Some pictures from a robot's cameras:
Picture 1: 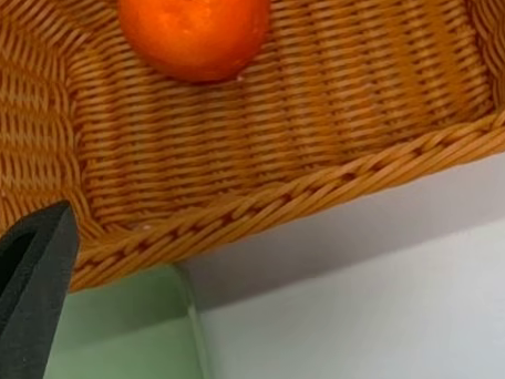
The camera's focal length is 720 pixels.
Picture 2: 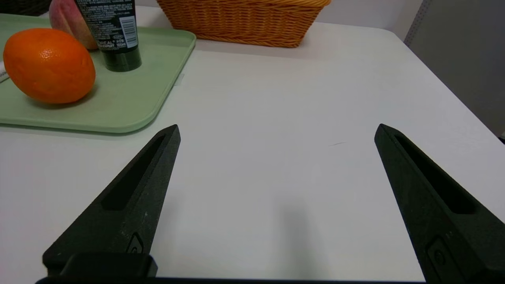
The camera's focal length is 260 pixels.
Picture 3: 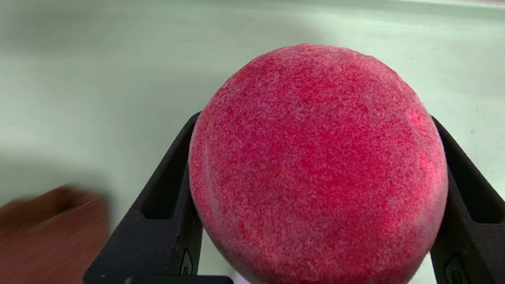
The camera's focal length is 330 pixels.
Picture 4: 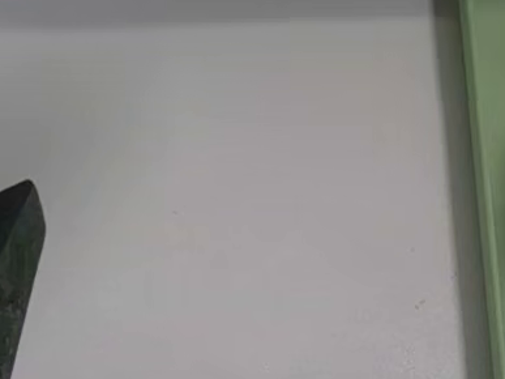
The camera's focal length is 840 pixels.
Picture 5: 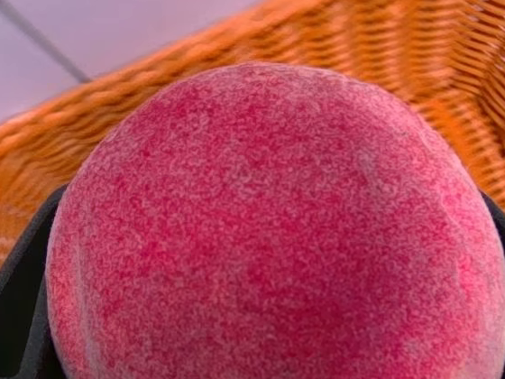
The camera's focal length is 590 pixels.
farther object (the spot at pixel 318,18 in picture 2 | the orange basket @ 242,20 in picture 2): the spot at pixel 318,18 in picture 2
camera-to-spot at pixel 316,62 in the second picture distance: 40.8 centimetres
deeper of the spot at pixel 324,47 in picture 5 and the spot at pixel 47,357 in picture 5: the spot at pixel 324,47 in picture 5
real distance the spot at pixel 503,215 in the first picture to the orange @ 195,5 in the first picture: 17.7 centimetres
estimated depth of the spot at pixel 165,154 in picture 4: 29.5 centimetres
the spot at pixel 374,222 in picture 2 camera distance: 20.5 centimetres
